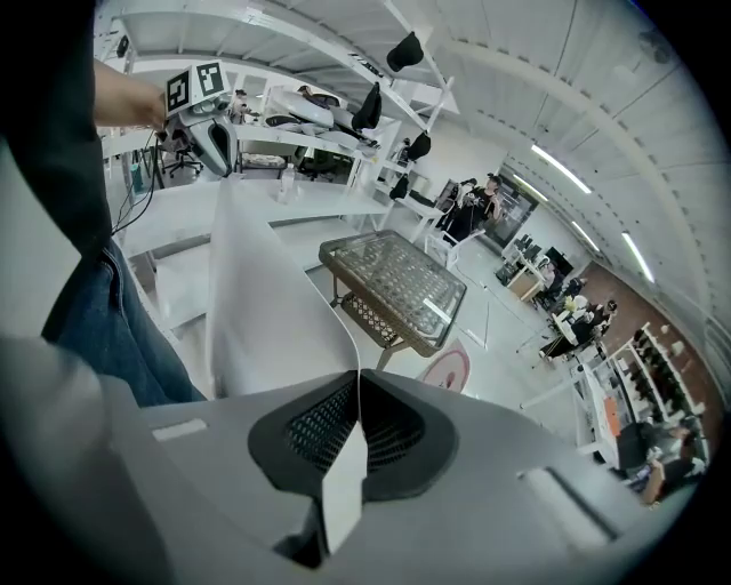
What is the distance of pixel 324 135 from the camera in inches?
28.22

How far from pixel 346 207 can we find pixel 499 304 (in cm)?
288.8

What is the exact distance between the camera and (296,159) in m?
1.53

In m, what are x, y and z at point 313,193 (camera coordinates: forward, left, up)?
(1.189, 0.375, 0.704)

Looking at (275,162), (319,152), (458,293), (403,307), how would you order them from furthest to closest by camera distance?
(319,152), (275,162), (458,293), (403,307)

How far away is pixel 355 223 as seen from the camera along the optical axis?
2.06m

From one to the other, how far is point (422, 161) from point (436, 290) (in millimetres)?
4778

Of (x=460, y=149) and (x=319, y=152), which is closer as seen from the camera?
(x=319, y=152)

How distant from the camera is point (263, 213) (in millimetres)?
759

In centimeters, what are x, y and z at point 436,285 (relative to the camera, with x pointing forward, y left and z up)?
(81.5, -36.3, 0.9)

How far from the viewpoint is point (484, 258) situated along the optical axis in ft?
13.38

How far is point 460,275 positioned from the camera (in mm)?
2629

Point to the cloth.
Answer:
[265,306]

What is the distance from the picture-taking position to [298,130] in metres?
0.60

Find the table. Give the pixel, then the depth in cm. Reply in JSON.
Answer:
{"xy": [395, 286], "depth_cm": 69.2}

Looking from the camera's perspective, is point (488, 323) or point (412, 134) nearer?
point (488, 323)

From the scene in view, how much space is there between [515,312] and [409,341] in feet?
10.88

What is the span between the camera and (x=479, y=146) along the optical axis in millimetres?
3041

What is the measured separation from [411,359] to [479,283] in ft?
7.53
